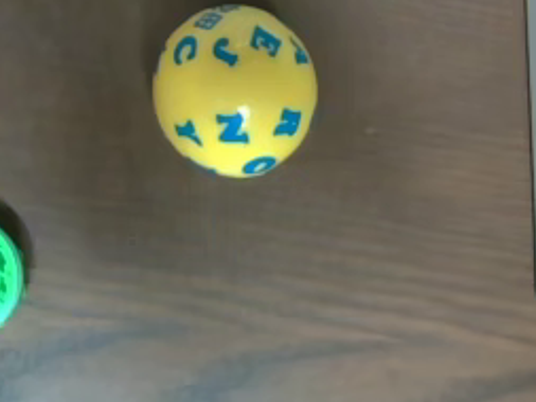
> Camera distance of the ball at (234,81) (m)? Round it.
The depth is 0.25 metres.
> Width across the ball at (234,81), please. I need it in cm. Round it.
Looks like 6 centimetres.
